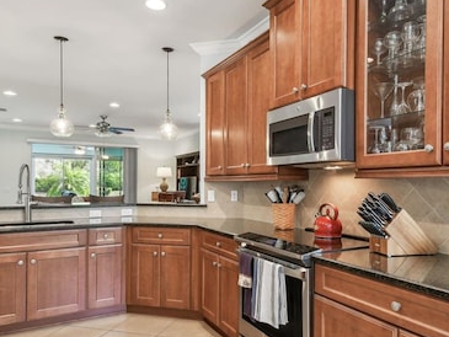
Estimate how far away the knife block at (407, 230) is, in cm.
191.3
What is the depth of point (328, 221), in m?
2.57
